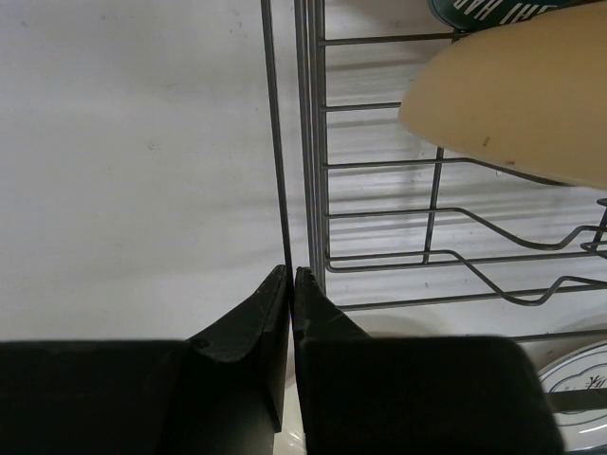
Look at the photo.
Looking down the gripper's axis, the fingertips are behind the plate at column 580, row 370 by 2.7 centimetres.
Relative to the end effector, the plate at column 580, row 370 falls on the right.
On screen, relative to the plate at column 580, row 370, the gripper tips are higher.
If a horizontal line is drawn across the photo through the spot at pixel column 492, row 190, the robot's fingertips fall below it.
